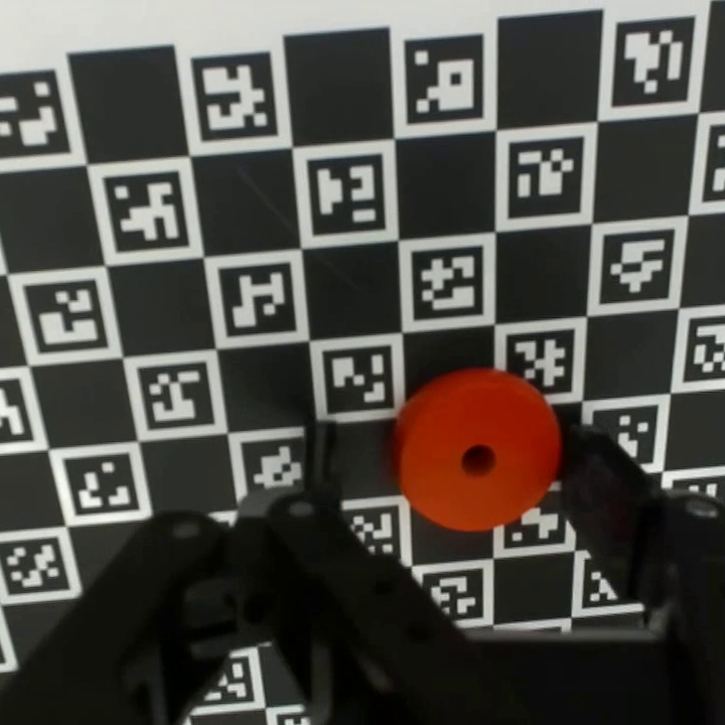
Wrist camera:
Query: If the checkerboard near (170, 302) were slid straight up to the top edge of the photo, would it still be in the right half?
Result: No
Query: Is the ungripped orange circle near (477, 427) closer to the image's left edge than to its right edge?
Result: No
